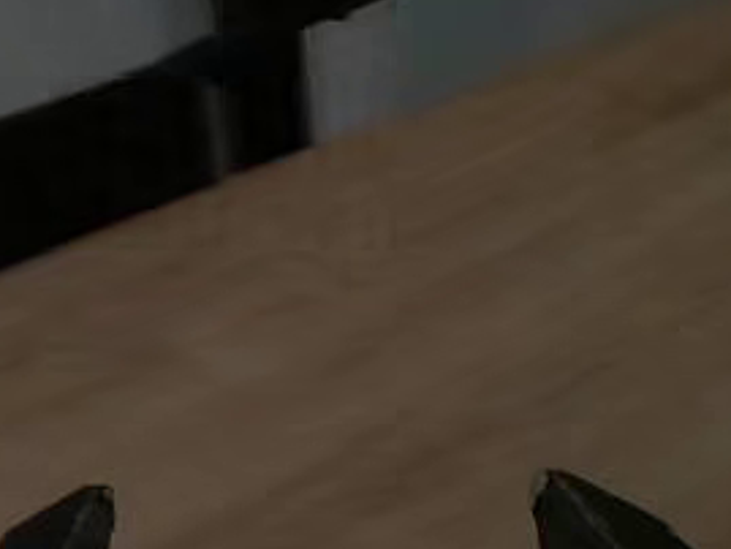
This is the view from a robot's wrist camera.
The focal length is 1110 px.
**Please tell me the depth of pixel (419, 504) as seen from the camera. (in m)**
0.277

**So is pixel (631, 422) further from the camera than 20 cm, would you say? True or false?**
true

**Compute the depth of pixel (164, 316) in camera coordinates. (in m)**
0.339

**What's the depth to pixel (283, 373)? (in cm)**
31.8

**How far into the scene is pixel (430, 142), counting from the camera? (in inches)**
16.7

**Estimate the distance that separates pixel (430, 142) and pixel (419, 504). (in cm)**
18.2

